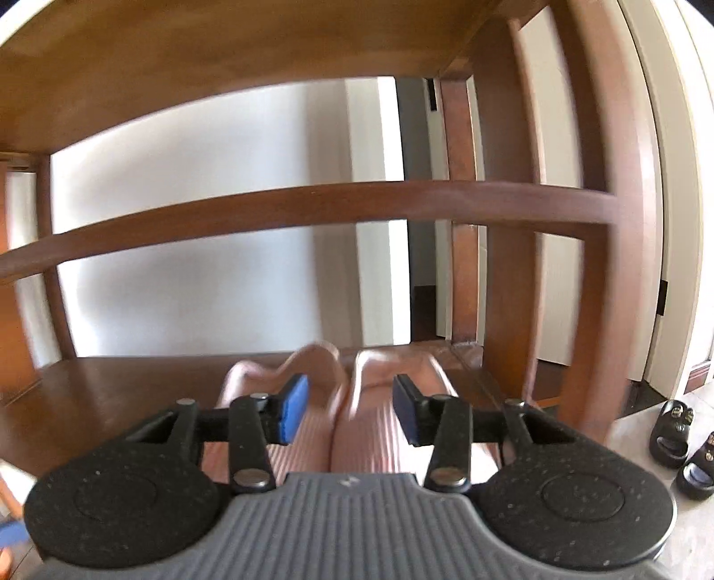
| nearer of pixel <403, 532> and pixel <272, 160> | pixel <403, 532> |
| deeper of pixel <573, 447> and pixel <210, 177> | pixel <210, 177> |
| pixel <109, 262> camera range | 48.8 cm |
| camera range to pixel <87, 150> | 41.8 cm |
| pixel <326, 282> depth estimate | 50.7 cm |
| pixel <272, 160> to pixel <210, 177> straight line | 10.0 cm |
